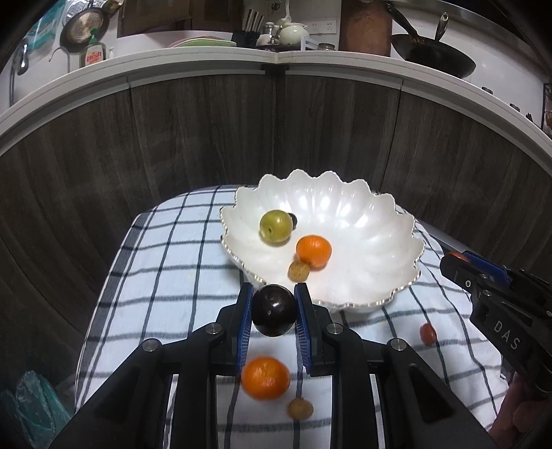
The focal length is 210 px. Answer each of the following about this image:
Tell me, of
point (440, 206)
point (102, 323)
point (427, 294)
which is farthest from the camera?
point (440, 206)

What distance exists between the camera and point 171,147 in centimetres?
43.0

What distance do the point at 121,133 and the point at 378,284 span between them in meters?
0.530

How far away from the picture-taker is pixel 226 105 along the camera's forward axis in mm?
480

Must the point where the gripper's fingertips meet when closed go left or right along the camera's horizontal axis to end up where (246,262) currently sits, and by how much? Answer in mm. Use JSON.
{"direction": "left", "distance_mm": 32}

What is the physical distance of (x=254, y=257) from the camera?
28.9cm

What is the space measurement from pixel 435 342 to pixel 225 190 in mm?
477

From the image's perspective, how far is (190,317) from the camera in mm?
228

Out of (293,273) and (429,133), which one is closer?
(293,273)

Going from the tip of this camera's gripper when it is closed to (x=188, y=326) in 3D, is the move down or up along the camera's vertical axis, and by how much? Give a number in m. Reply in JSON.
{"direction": "down", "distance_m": 0.072}

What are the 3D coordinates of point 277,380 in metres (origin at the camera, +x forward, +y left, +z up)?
(0.153, -0.004, -0.127)

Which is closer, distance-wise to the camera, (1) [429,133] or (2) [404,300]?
(2) [404,300]

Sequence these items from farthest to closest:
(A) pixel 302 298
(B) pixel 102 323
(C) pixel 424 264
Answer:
1. (C) pixel 424 264
2. (B) pixel 102 323
3. (A) pixel 302 298

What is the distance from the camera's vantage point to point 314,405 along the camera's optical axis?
15.3cm

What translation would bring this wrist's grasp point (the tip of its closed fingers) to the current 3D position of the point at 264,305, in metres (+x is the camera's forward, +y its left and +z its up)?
(-0.028, 0.004, 0.000)

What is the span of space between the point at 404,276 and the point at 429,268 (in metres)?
0.116

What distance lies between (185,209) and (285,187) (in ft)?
0.654

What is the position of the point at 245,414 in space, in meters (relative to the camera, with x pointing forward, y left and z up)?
(0.146, 0.026, -0.170)

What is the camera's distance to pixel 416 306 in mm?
231

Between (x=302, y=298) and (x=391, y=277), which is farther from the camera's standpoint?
(x=391, y=277)

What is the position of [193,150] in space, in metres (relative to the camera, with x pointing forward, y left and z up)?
(0.478, 0.200, 0.212)

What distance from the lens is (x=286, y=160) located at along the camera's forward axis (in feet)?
2.274

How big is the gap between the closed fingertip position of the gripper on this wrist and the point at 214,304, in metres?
0.145

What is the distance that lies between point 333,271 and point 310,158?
45.0 centimetres

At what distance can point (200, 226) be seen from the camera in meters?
0.359

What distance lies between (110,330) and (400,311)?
1.247ft

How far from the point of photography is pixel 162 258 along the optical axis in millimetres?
296
